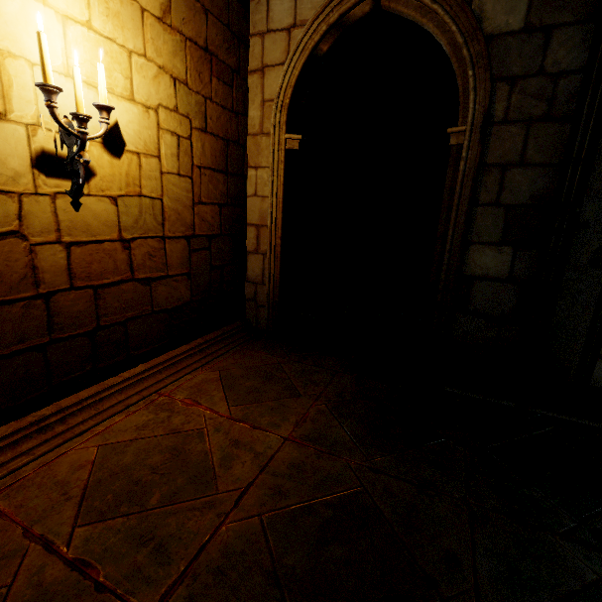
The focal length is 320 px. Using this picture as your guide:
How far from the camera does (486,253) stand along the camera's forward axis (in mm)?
3134

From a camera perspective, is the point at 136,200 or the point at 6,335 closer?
the point at 6,335

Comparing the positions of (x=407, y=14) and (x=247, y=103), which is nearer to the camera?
(x=407, y=14)

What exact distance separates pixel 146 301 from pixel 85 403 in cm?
95

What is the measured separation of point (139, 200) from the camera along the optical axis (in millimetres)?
2729

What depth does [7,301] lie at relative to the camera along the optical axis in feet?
6.60

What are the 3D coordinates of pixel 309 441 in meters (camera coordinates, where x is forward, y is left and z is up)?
(2.39, -0.07, -1.06)

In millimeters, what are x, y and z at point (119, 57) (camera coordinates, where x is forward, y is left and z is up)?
(2395, 1361, 1830)

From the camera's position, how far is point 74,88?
6.64 feet

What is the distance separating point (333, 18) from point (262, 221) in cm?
223

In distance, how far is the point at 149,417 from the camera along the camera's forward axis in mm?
2572

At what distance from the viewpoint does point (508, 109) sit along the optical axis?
2.83 metres

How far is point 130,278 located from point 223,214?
1.41 m

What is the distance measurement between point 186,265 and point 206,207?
2.25 feet

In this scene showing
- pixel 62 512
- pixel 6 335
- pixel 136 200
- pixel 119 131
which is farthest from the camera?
pixel 136 200

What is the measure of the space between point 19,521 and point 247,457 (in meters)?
1.22

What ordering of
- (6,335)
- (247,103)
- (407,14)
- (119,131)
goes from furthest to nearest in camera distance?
(247,103) > (407,14) > (119,131) > (6,335)

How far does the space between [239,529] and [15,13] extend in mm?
3144

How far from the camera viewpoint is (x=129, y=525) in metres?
1.69

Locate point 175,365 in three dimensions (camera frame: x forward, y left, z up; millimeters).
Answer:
(3226, 1273, -650)

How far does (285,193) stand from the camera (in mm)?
3977

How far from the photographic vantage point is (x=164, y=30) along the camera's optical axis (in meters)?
2.70

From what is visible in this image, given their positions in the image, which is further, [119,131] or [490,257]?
[490,257]
